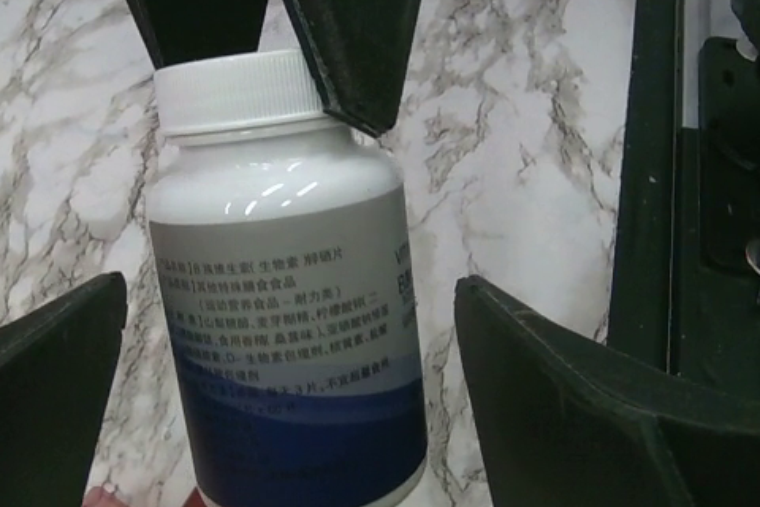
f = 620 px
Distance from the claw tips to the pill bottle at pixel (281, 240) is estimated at 5.2 cm.
